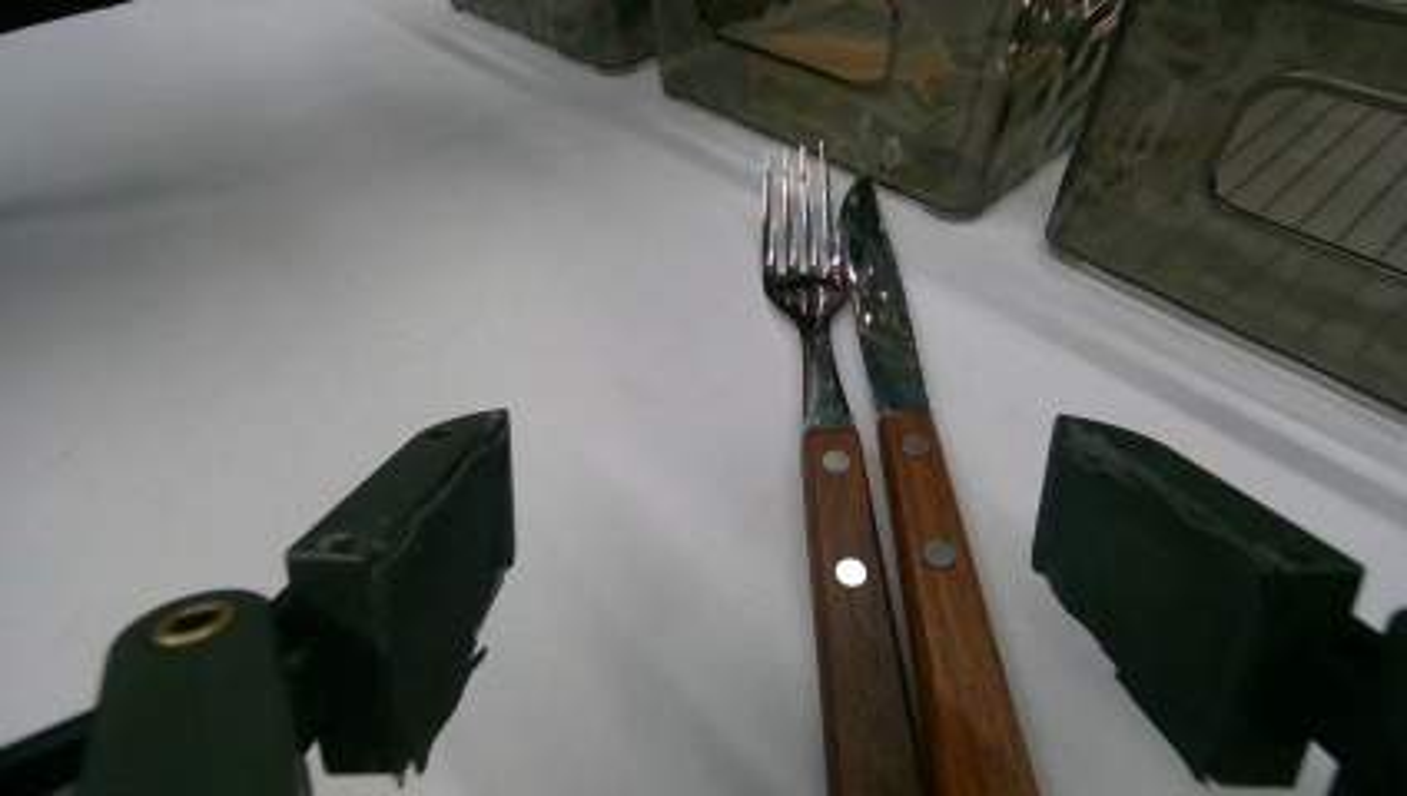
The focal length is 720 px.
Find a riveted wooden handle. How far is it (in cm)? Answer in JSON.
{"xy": [871, 737], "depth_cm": 11.7}
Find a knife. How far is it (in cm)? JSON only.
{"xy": [980, 764], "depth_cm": 11.2}
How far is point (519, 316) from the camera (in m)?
0.209
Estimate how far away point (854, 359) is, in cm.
18.7
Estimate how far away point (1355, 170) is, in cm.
22.5
